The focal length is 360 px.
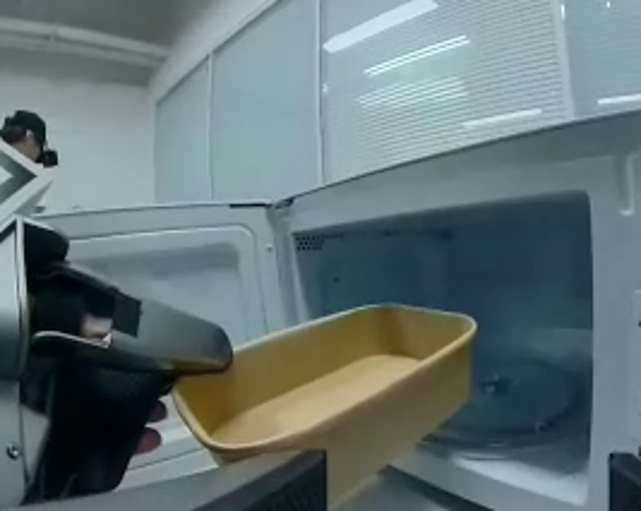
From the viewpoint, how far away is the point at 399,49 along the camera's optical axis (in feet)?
4.404

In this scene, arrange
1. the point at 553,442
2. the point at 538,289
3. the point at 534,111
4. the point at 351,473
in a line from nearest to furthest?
the point at 351,473, the point at 553,442, the point at 538,289, the point at 534,111

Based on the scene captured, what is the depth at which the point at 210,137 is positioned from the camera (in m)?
2.495

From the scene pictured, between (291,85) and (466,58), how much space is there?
973mm

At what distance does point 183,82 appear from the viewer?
2842mm

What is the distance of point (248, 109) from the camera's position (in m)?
2.143

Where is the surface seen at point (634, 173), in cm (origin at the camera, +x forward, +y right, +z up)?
(11.2, 12.8, 3.8)

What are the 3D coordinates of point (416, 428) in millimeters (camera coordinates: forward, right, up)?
(176, 46, -92)

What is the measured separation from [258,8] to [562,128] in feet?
8.010

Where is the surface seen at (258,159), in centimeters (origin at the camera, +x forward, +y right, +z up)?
(207.5, -35.4, 52.4)

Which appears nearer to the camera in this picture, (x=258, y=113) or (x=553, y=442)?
(x=553, y=442)

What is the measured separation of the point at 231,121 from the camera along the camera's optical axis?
2279 mm

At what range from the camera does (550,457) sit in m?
0.186

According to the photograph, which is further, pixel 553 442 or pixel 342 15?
pixel 342 15

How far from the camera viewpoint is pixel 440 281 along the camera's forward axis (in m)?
0.491

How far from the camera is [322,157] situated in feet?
5.507

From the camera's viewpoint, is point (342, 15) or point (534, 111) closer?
point (534, 111)

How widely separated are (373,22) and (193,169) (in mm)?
1708

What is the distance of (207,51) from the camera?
2.508m

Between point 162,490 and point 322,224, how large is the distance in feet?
0.855

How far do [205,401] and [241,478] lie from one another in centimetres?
14.1

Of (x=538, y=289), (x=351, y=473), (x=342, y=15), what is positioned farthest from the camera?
(x=342, y=15)

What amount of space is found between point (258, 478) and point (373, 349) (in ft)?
0.690
